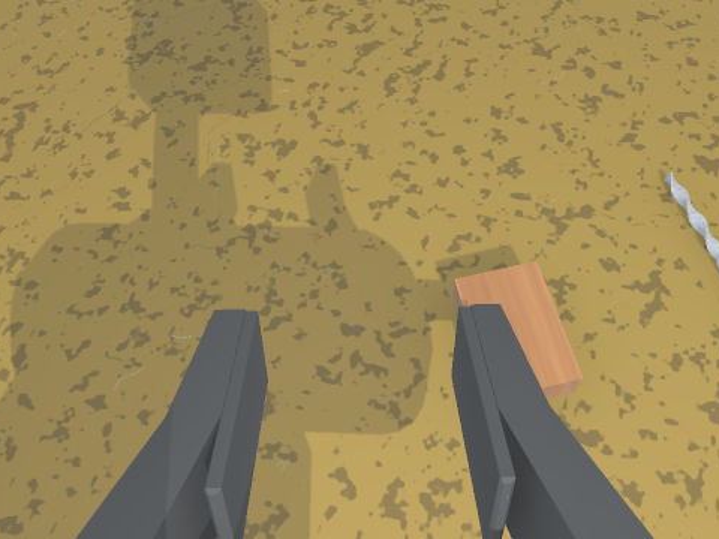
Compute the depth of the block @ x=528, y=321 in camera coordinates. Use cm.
18.5 cm

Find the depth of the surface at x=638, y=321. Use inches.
7.8 in

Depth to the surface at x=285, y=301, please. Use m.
0.215 m

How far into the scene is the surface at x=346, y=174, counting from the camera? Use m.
0.241 m

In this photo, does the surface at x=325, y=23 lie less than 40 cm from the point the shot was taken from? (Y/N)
Y

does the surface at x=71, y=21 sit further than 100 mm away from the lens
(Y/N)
Y

